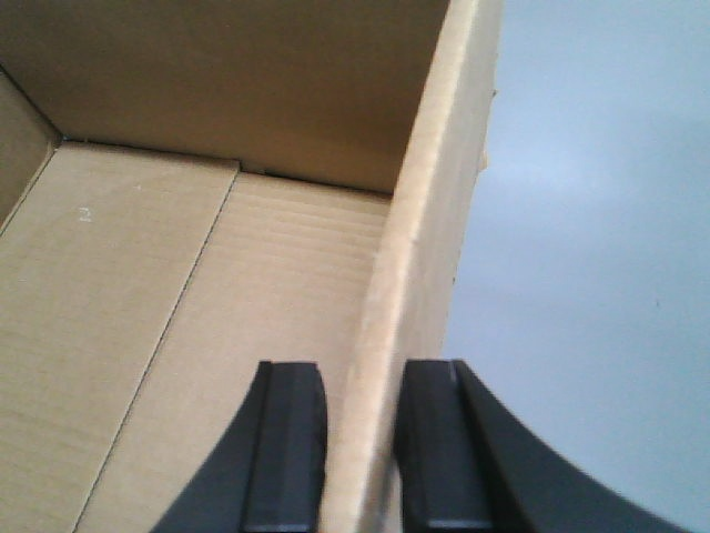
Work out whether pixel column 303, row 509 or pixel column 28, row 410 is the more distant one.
Pixel column 28, row 410.
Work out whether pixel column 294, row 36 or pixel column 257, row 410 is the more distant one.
Pixel column 294, row 36.
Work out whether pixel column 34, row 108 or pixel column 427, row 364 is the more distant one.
Pixel column 34, row 108.
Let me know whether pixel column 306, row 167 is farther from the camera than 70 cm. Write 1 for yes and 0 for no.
0
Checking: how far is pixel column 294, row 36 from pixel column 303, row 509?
21.3 cm.
